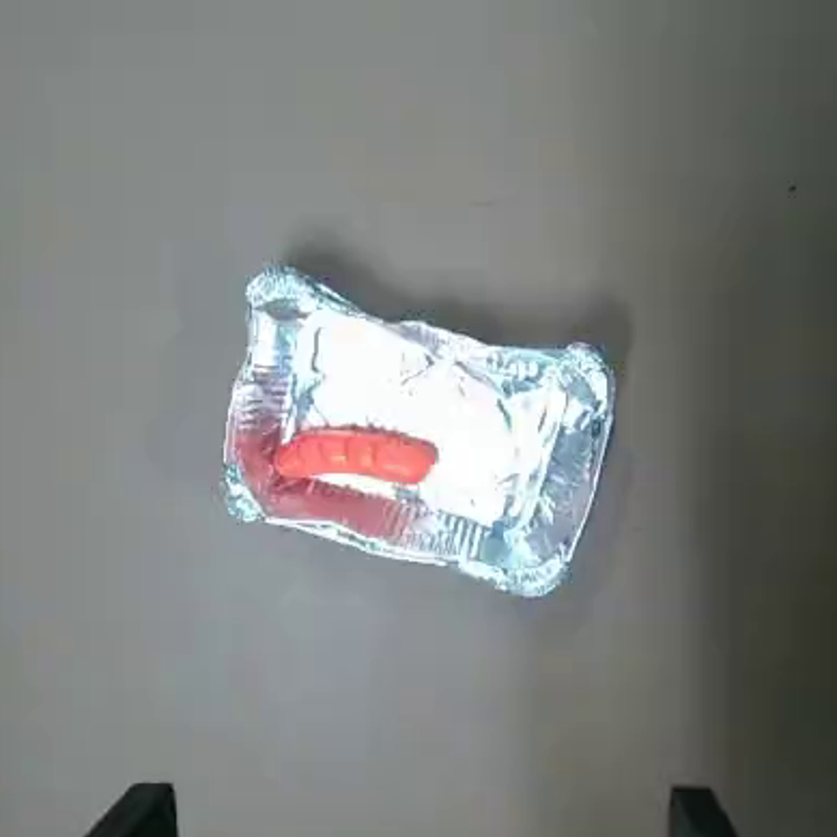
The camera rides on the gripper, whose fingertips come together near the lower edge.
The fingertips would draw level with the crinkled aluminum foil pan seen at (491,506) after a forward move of 39cm.
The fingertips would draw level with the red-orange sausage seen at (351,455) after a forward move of 38cm.
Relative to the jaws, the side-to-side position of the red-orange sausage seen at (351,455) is 7cm left.
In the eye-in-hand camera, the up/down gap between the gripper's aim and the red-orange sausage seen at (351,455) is 5cm up.
